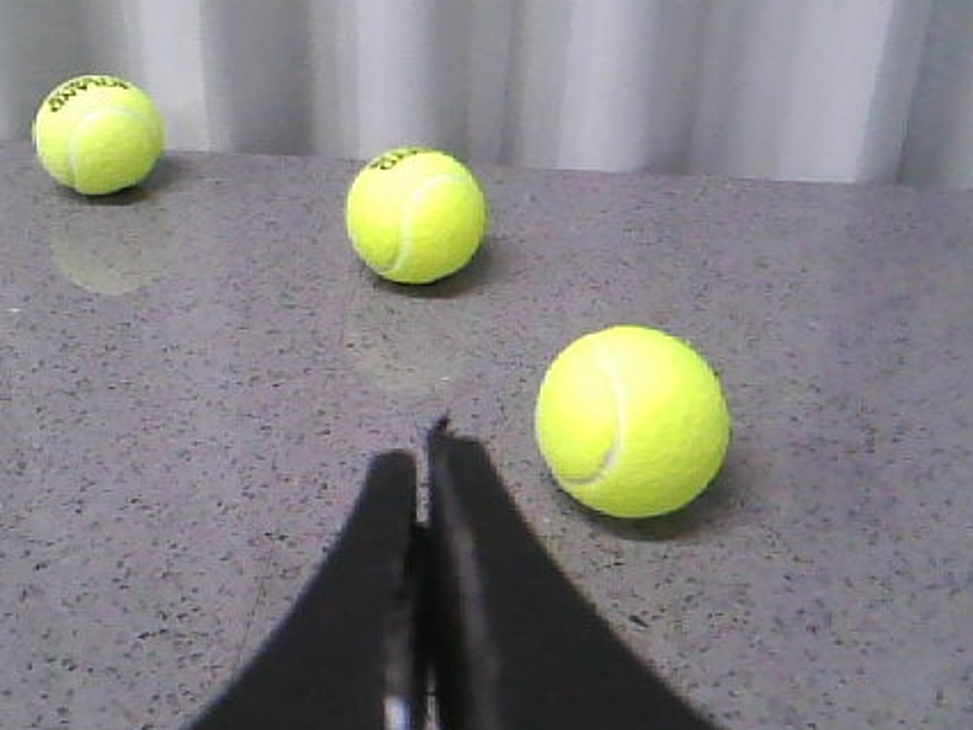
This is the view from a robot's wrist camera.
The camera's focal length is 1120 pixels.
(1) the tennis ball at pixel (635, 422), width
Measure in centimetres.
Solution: 6.7cm
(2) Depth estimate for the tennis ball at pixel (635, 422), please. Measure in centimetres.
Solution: 37.2cm
